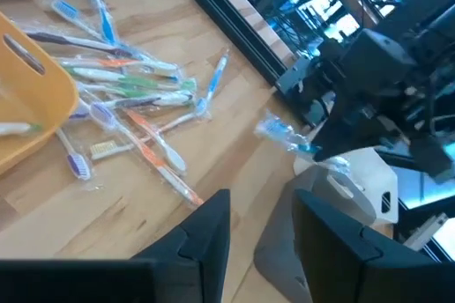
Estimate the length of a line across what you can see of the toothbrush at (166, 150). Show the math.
Actual size ≈ 10.2 cm
Edges: (133, 111), (185, 172)
Apparent size = √((185 - 133)² + (172 - 111)²) = 80 px
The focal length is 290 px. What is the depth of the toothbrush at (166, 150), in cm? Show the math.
Depth = focal length × actual size / apparent size = 290 × 10.2 / 80 = 37.0 cm
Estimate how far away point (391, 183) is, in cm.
56.3
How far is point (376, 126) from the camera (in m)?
0.271
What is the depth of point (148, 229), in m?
0.313
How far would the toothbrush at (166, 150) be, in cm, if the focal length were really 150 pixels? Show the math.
Depth = focal length × actual size / apparent size = 150 × 10.2 / 80 = 19.1 cm
